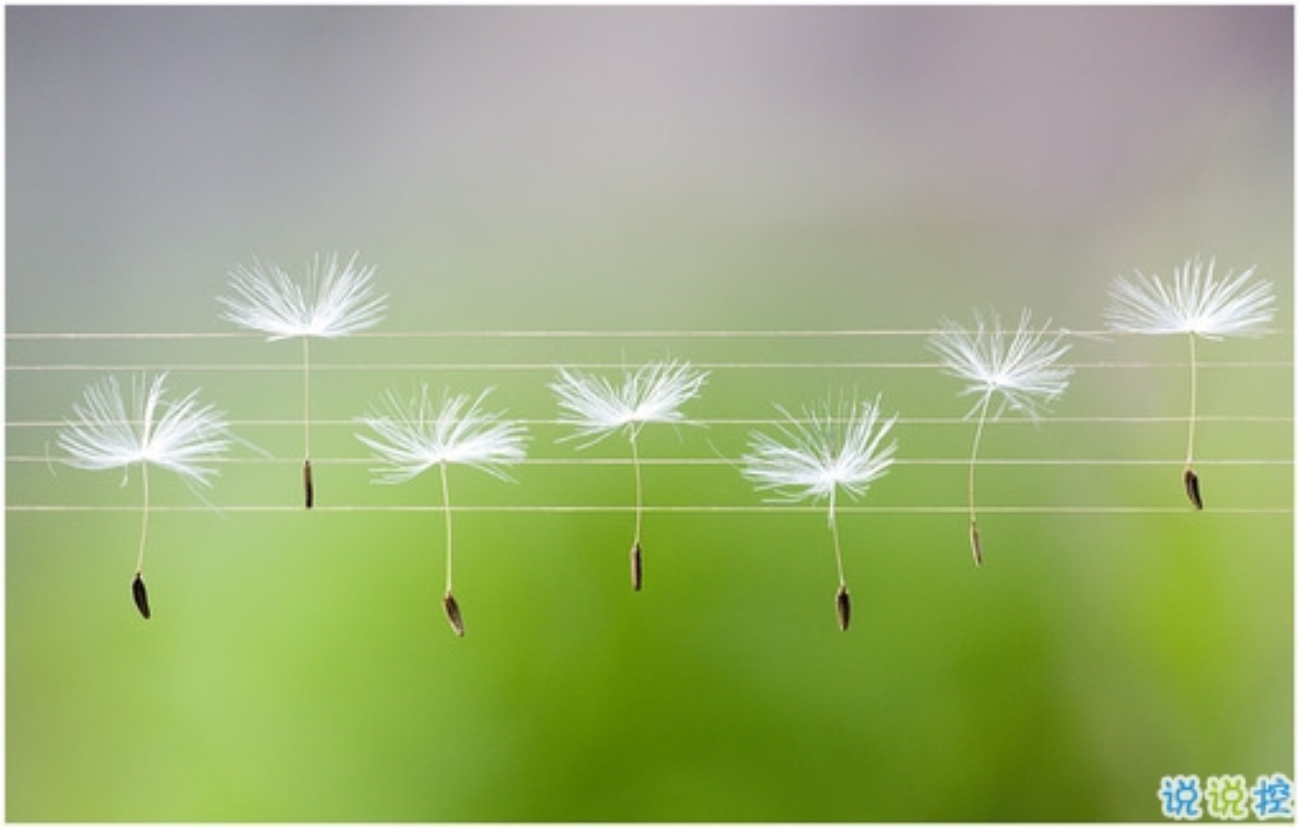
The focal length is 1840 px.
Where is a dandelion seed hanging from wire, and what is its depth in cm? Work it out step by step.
Pixel: (304, 314)
Opposite edges: (312, 258), (312, 505)
Size in the image = 505 - 258 = 247 px
Actual size ≈ 1.5 cm
Distance from the camera = focal length · actual size / size in the image = 1840 · 1.5 / 247 = 11.2 cm
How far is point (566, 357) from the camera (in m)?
0.113
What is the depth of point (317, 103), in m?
0.115
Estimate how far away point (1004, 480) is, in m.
0.116
